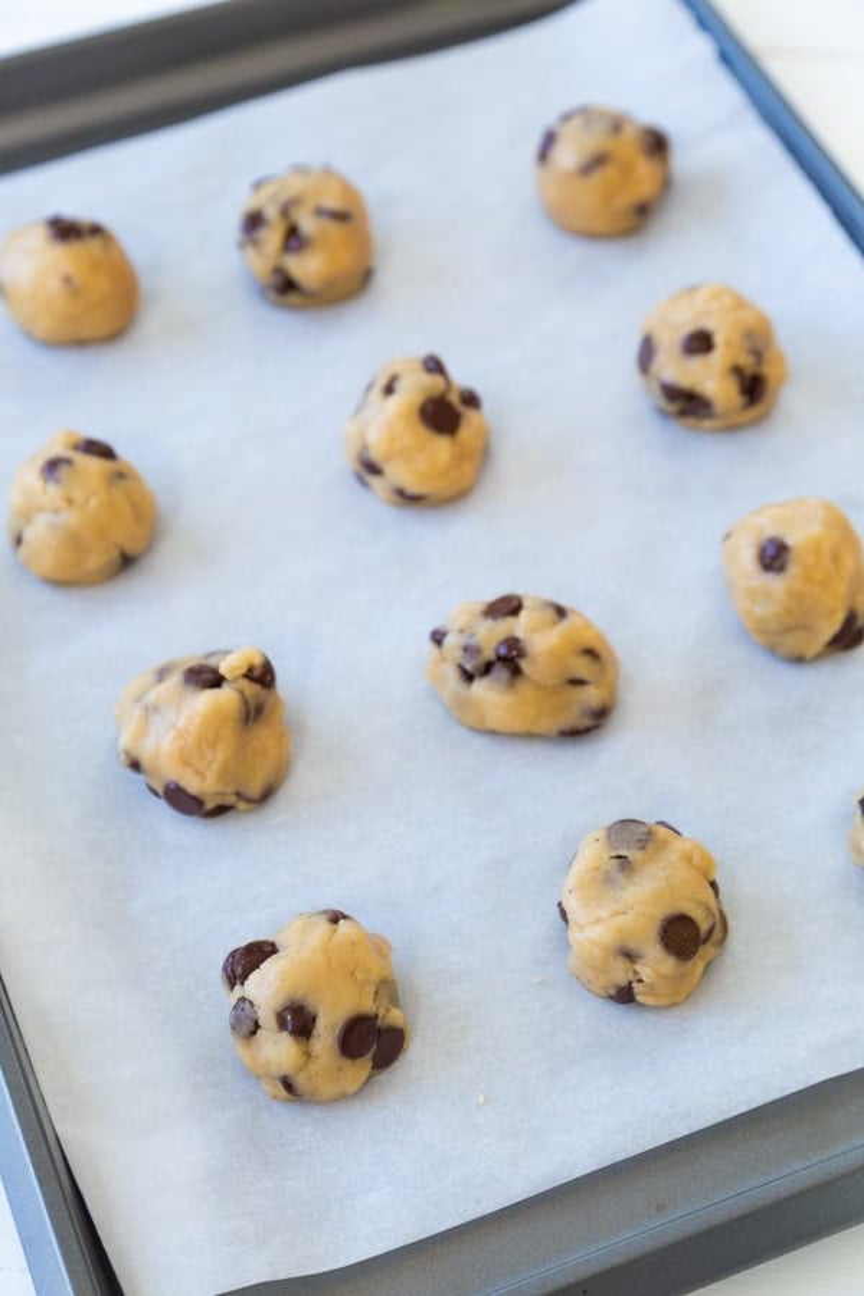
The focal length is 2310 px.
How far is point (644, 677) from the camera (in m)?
0.560
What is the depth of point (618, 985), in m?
0.506
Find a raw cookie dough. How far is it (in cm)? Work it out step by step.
Location: (316, 1007)
Opposite edges: (313, 913), (318, 1102)
Size in pixels = √((318 - 313)² + (1102 - 913)²) = 189 px
Real size ≈ 4.1 cm
Distance from the camera = focal length · real size / size in pixels = 2310 · 4.1 / 189 = 50.1 cm
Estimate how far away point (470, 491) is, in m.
0.593
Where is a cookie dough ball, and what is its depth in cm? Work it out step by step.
Location: (642, 913)
Opposite edges: (634, 820), (653, 1007)
Size in pixels = √((653 - 634)² + (1007 - 820)²) = 188 px
Real size ≈ 4.1 cm
Distance from the camera = focal length · real size / size in pixels = 2310 · 4.1 / 188 = 50.4 cm
